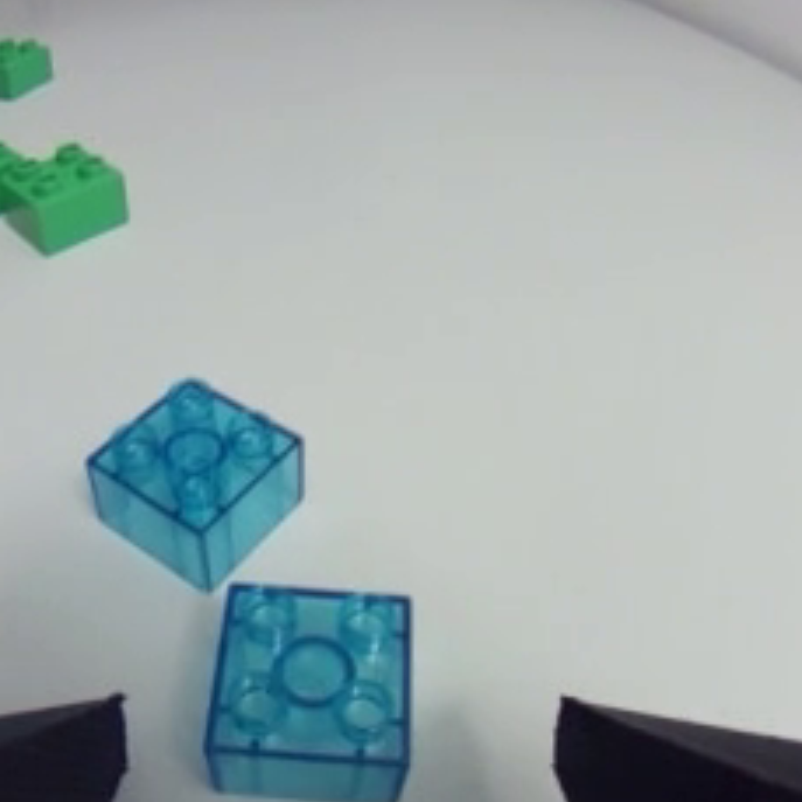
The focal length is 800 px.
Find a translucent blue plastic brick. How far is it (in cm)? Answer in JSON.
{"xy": [306, 733], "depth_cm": 11.8}
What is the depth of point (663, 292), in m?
0.238
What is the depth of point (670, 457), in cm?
18.9
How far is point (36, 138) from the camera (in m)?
0.292
